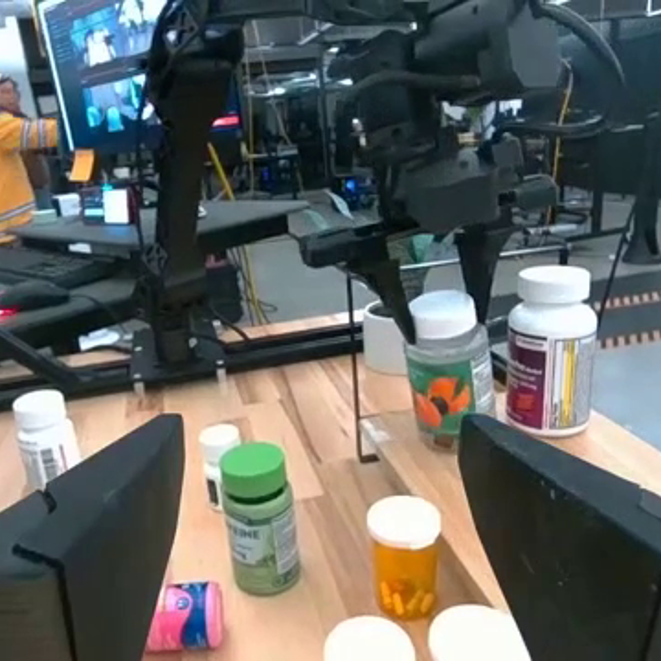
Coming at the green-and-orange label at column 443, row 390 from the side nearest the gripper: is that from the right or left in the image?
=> left
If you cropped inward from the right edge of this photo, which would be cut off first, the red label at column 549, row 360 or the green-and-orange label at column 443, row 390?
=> the red label
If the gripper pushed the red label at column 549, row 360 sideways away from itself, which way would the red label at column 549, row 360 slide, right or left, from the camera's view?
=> right
